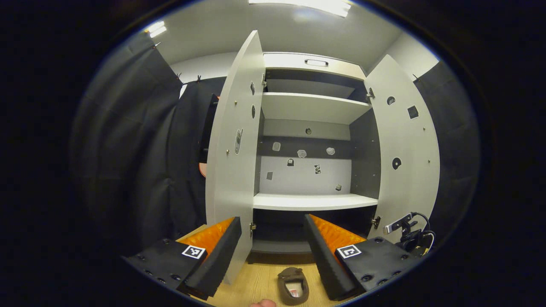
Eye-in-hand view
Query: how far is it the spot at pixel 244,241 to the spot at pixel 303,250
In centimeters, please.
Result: 23.4
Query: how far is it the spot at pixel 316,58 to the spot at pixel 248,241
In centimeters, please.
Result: 93.7
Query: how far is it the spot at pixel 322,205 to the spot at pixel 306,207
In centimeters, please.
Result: 6.0
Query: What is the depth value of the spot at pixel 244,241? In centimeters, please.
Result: 29.8
